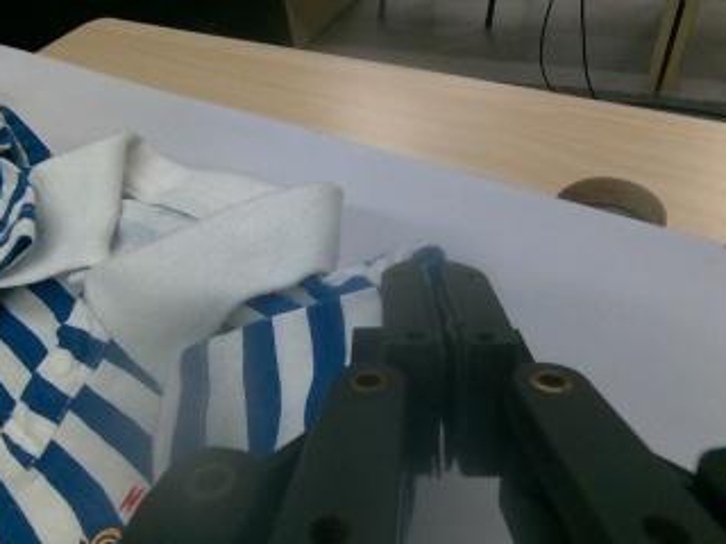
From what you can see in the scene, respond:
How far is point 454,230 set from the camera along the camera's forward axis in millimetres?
212

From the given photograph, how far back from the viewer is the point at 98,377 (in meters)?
0.17

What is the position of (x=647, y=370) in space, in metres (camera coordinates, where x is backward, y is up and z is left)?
(-0.157, -0.032, -0.094)

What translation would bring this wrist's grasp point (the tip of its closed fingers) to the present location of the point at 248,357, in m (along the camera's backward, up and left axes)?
(-0.025, -0.017, 0.045)

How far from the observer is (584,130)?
10.43 inches

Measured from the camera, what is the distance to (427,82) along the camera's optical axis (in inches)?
12.72

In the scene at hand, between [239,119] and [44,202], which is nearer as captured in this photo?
[44,202]

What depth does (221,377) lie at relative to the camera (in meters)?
0.14

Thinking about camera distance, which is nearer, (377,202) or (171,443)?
(171,443)

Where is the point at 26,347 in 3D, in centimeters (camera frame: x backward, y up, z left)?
(-18.1, -2.7, 12.0)

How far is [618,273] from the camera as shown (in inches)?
7.16

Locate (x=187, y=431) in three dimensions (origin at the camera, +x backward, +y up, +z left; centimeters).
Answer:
(-13.3, -4.3, 4.6)

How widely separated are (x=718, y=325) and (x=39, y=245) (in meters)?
0.25

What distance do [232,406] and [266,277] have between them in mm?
43

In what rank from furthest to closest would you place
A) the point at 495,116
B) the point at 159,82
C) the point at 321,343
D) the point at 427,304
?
the point at 159,82, the point at 495,116, the point at 321,343, the point at 427,304

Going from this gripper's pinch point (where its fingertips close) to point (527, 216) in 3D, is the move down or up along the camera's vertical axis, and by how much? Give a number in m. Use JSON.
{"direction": "up", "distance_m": 0.030}

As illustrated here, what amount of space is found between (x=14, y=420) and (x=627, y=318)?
0.21 meters

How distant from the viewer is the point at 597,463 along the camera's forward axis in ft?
0.17

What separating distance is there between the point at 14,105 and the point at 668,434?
0.45m

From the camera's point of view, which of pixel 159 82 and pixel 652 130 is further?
pixel 159 82

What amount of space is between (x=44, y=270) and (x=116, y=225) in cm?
3.0

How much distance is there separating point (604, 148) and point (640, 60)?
1.33 meters

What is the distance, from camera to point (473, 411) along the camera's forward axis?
0.07 metres

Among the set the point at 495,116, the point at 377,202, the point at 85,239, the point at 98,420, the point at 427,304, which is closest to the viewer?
the point at 427,304

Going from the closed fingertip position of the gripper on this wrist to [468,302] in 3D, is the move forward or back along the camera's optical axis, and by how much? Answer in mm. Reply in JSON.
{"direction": "back", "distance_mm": 29}

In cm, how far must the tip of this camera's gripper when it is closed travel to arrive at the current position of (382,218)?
11.8

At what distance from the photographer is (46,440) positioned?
0.499ft
